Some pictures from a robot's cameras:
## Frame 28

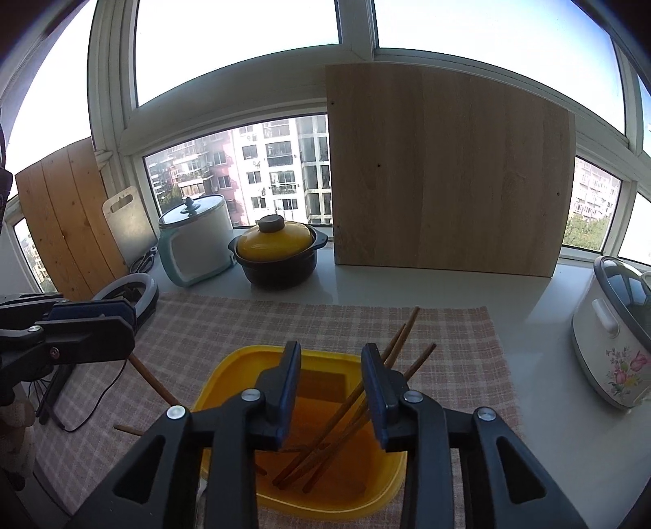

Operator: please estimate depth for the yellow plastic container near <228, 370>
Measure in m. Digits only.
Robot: 0.178
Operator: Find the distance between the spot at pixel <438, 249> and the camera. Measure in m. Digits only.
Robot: 0.475
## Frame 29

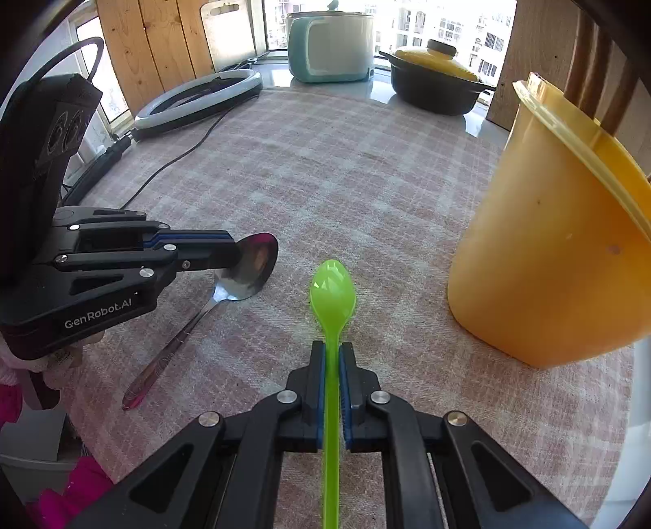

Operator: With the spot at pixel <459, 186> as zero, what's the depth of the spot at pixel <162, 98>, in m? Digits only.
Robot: 0.113
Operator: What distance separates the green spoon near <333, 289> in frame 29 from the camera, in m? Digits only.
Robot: 0.133
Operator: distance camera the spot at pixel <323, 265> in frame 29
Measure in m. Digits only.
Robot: 0.142
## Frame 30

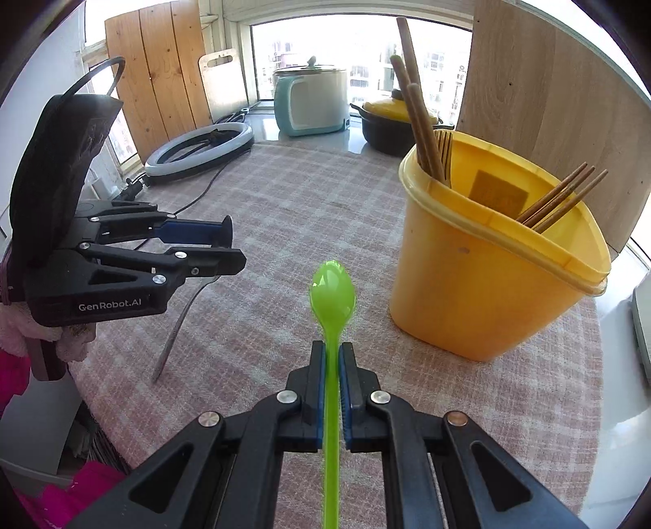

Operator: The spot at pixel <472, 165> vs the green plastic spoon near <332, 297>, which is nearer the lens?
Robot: green plastic spoon near <332, 297>
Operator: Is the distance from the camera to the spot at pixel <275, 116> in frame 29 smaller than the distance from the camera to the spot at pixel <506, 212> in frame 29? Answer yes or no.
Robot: no
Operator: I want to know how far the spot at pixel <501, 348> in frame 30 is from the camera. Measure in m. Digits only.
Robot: 0.154
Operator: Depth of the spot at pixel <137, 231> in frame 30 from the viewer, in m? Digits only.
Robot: 0.141
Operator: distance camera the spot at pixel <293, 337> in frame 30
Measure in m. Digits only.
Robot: 0.207
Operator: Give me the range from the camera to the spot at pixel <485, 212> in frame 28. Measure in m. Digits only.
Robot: 0.412
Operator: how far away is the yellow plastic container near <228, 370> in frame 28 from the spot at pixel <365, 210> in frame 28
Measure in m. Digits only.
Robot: 0.384
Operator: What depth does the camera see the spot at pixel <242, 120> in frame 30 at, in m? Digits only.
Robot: 0.559
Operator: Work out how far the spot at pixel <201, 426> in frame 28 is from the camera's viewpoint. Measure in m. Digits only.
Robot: 0.064
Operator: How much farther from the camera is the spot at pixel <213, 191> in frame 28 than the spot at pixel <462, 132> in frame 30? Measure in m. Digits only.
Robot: 0.239
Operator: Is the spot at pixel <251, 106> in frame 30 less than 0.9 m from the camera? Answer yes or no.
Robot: yes
